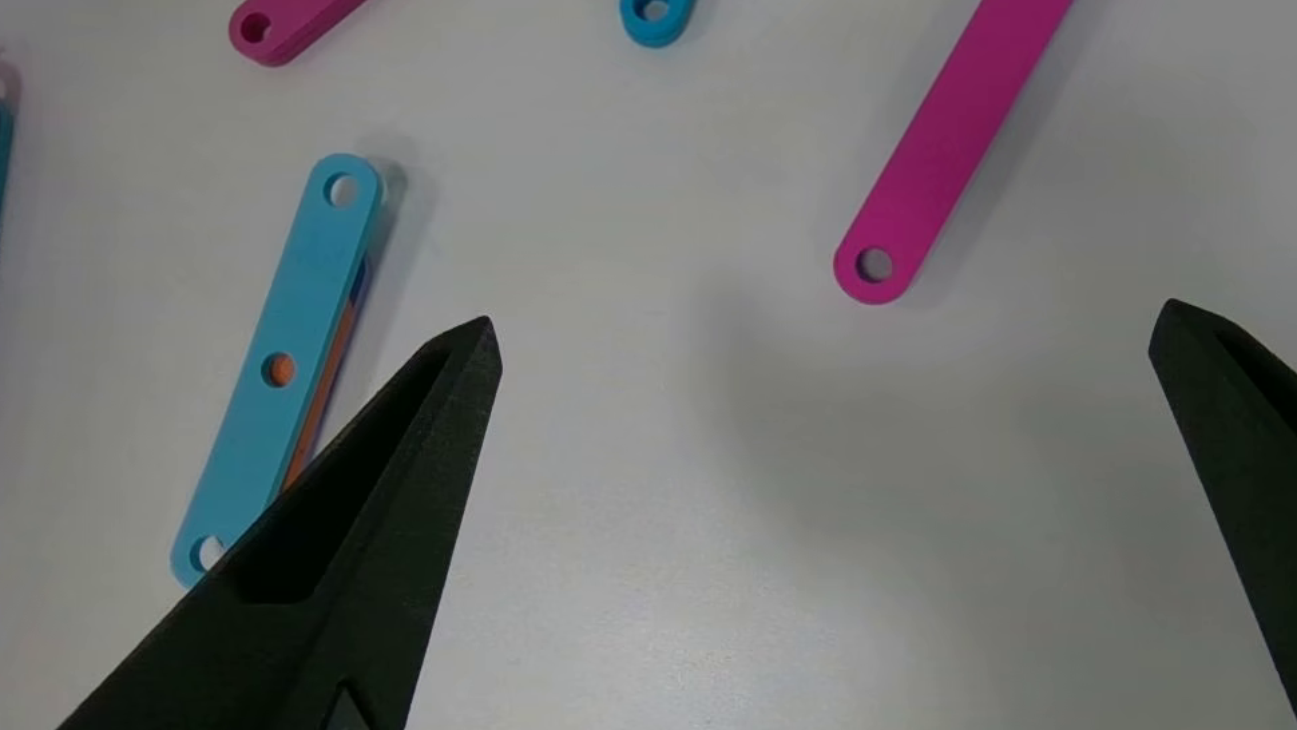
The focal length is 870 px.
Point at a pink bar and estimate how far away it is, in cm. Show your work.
Position in the image: (1023, 8)
Opposite edges: (945, 61), (1015, 101)
Apparent size = √((1015 - 945)² + (101 - 61)²) = 81 px
Physical size ≈ 2.0 cm
Distance from the camera = focal length × physical size / apparent size = 870 × 2.0 / 81 = 21.5 cm
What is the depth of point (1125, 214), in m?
0.219
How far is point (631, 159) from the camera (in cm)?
23.4
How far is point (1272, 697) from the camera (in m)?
0.203
